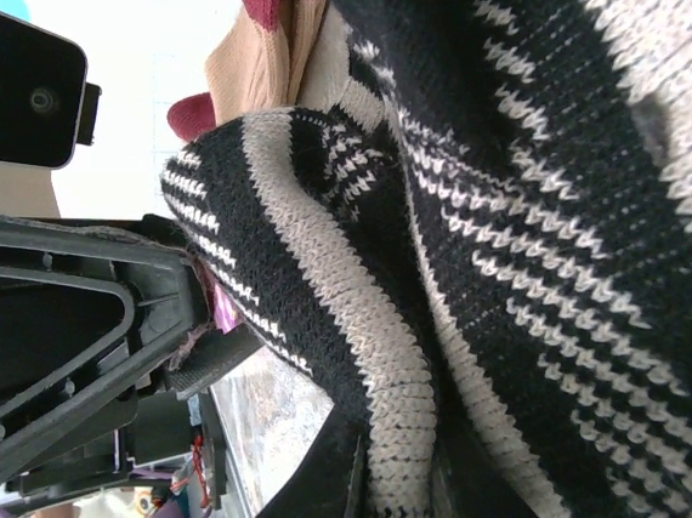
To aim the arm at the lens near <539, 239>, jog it 1 inch right and 2 inches up.
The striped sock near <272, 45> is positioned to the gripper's left.
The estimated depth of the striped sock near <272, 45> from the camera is 5 inches.
